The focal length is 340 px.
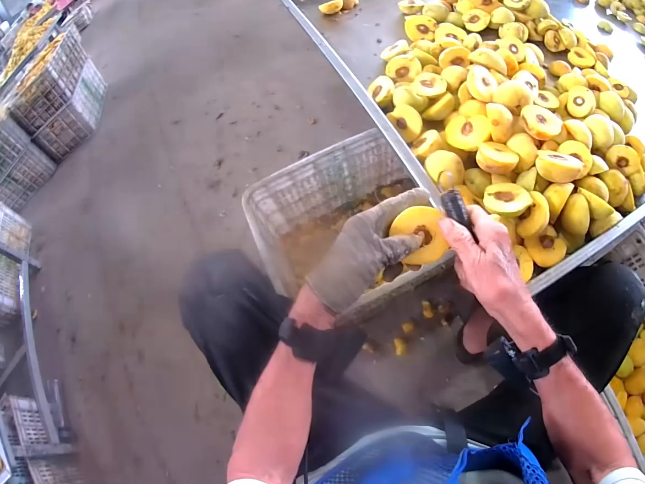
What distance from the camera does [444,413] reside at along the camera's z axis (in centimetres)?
43.3

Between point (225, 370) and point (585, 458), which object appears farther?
point (225, 370)

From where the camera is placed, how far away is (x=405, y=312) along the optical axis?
844 millimetres

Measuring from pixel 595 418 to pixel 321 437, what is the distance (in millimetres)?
354

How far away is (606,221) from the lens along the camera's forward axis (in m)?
0.39

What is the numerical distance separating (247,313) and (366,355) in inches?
20.51

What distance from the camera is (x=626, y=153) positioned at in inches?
15.98

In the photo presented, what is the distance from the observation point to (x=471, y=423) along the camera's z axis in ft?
1.41

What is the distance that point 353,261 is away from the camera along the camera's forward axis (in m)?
0.34

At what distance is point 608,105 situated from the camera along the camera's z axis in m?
0.48

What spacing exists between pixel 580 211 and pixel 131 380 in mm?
1248

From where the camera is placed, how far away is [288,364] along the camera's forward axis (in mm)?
341

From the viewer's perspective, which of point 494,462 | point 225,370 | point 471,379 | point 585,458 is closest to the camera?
point 585,458

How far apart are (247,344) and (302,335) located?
0.10 m

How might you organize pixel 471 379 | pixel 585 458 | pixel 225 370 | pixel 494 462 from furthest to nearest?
1. pixel 471 379
2. pixel 225 370
3. pixel 494 462
4. pixel 585 458

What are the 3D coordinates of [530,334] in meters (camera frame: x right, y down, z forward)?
(0.205, 0.092, 0.282)

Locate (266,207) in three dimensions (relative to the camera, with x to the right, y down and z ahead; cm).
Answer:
(-14.0, -8.7, 83.1)

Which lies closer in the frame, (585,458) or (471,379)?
(585,458)

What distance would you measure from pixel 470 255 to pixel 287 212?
2.025 ft

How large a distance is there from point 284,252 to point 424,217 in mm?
658

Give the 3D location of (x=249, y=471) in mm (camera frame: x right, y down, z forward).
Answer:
(-93, 239, 298)

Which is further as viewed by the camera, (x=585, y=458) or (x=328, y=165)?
(x=328, y=165)

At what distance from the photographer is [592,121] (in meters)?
0.43
